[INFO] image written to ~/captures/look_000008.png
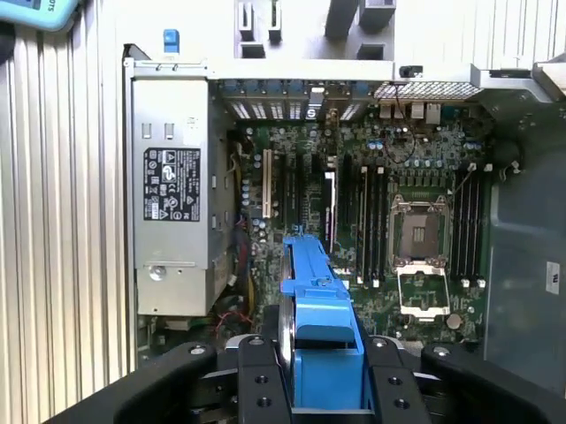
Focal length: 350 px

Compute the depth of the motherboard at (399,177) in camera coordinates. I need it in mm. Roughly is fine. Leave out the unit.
440
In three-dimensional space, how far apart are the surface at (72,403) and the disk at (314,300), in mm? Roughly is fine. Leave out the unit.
539
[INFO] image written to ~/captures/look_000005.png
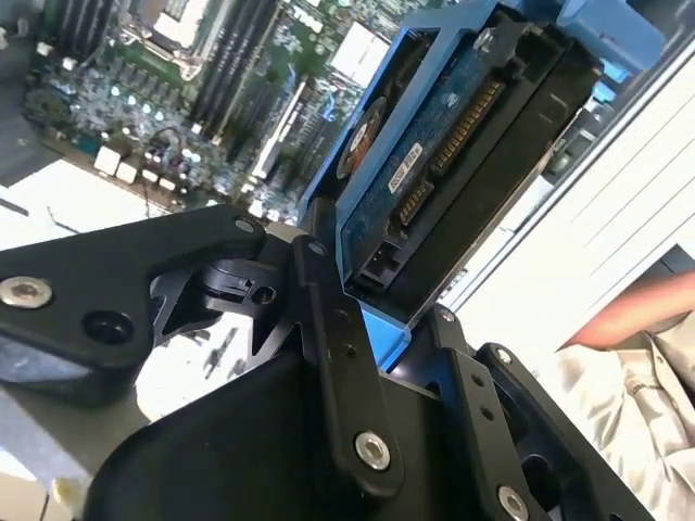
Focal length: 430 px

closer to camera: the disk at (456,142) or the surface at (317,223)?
disk at (456,142)
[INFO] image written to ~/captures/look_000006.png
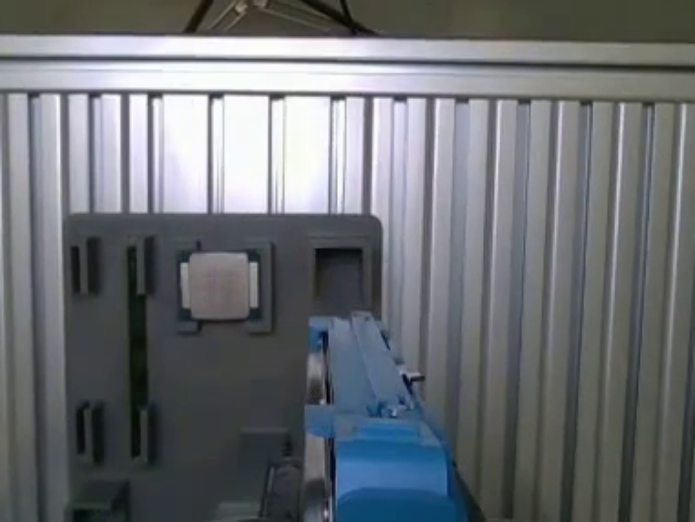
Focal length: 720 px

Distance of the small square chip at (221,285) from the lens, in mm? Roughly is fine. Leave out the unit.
447
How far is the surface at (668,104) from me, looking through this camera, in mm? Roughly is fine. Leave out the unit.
472
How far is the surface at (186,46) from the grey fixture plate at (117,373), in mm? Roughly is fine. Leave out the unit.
215
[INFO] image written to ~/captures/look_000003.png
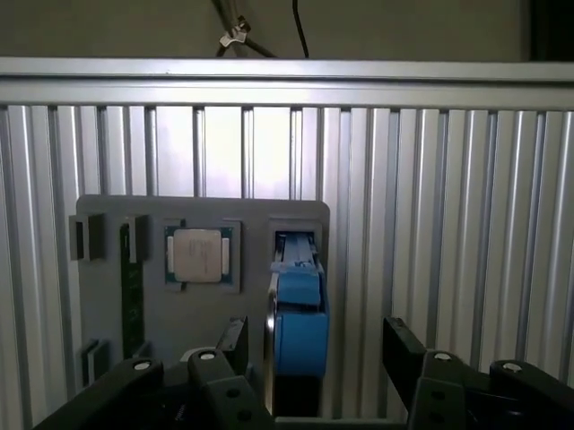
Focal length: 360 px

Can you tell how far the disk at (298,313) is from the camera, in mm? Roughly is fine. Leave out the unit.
139
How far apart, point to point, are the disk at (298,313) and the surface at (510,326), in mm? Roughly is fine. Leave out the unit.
255
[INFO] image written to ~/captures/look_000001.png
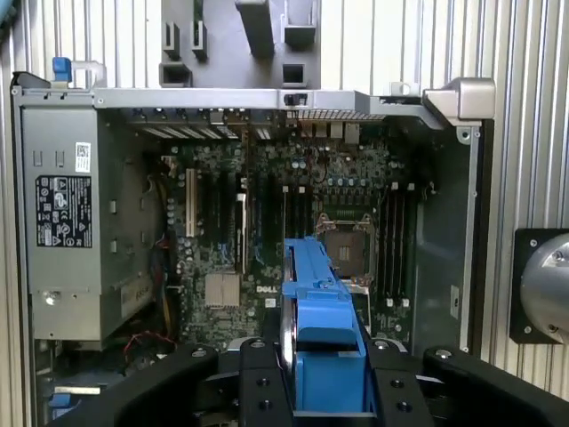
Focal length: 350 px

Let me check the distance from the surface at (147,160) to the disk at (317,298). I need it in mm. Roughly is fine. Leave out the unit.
340
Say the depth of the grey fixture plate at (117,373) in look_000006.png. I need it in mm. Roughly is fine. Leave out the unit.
463
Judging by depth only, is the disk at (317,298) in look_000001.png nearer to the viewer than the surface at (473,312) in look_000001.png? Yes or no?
yes
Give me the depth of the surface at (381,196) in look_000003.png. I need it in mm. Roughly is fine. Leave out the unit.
290
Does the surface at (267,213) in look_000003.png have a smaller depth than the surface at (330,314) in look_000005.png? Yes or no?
no
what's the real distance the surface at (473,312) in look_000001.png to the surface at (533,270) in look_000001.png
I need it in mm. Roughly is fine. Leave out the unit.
205
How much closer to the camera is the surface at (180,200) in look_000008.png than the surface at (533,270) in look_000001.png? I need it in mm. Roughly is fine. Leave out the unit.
149
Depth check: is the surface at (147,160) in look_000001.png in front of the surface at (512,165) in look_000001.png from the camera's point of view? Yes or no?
yes
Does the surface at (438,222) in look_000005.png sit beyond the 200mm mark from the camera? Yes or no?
no
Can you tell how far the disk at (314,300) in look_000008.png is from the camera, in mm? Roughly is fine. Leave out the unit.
120
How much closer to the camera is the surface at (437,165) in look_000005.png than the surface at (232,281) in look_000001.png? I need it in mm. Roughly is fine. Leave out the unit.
342
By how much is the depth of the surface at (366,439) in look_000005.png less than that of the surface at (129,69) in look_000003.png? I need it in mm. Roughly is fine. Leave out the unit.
211
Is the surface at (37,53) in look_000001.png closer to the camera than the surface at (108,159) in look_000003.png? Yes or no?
no
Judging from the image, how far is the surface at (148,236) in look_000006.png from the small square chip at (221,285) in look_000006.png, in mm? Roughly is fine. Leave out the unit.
56
